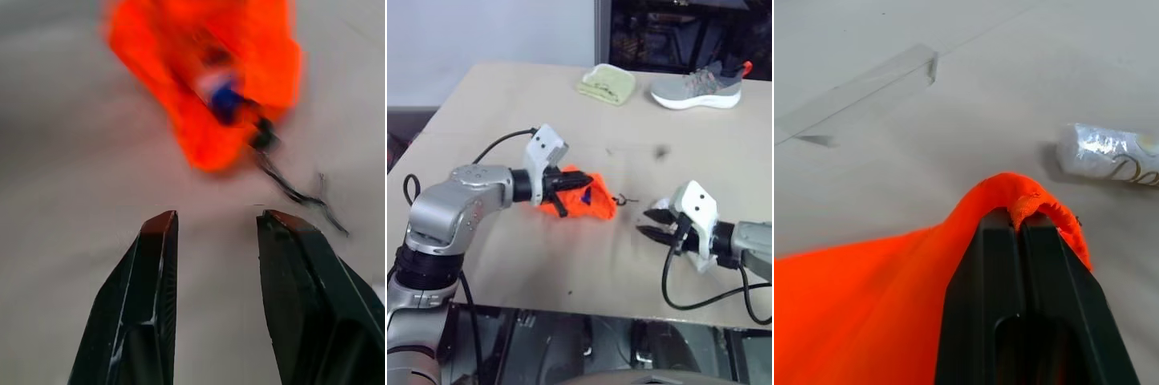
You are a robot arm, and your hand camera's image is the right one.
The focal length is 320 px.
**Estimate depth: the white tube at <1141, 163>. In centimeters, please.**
Maybe 22.8 cm.

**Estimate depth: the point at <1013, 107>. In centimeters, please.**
Maybe 28.3 cm.

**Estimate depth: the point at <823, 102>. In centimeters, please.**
Maybe 26.3 cm.

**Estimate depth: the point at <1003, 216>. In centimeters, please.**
Maybe 8.2 cm.

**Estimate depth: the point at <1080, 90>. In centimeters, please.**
Maybe 31.0 cm.

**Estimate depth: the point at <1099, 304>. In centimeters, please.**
Maybe 6.0 cm.

